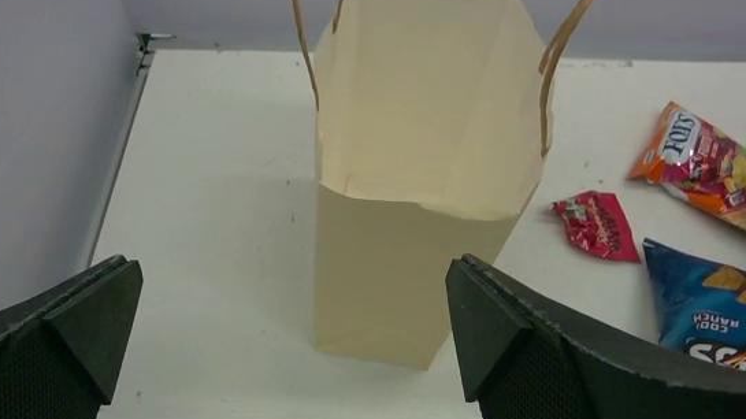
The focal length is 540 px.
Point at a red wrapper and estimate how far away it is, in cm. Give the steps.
Pixel: (598, 229)
Endpoints: (580, 193), (608, 259)
Size in the image = √((608 - 580)² + (259 - 193)²) = 72 px
Physical size ≈ 8.0 cm
Depth = focal length × physical size / size in the image = 540 × 8.0 / 72 = 60.0 cm
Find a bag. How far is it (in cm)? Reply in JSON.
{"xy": [431, 71], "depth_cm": 46.1}
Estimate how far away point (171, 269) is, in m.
0.564
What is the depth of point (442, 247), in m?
0.313
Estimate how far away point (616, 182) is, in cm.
61.3
